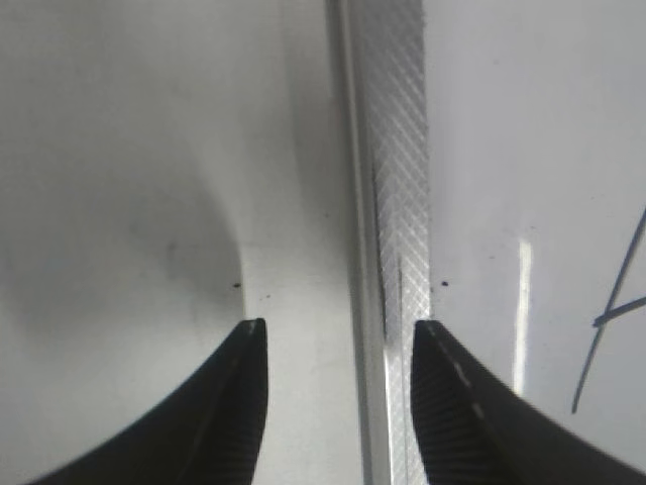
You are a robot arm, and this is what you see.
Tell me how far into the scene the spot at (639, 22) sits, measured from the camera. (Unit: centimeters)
12.8 centimetres
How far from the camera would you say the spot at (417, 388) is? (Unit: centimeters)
11.4 centimetres
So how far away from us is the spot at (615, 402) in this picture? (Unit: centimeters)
16.4 centimetres
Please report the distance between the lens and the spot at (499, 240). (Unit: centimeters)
13.4 centimetres
